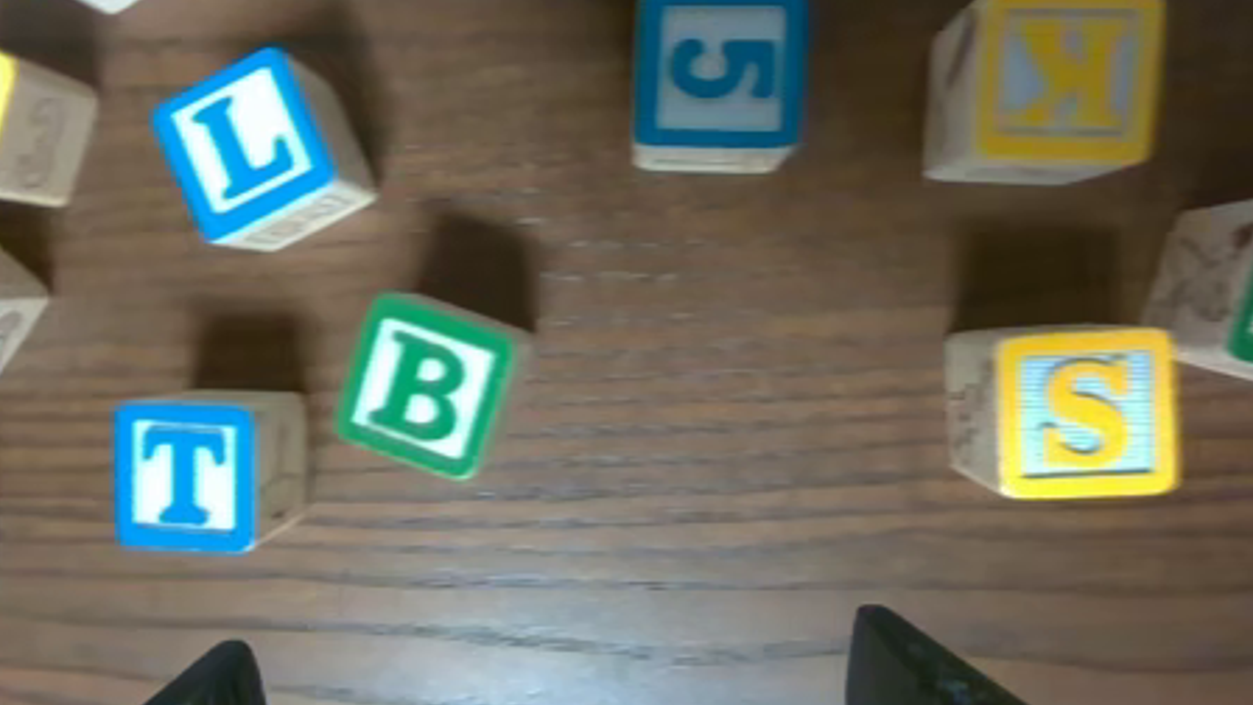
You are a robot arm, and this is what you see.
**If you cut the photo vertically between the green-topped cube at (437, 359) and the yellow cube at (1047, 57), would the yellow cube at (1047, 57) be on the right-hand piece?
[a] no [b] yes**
b

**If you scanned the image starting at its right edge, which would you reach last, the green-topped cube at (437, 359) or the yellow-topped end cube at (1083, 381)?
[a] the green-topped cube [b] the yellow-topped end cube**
a

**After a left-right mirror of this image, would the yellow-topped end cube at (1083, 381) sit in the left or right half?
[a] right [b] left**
b

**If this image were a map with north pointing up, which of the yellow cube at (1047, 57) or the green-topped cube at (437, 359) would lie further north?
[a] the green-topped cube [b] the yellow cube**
b

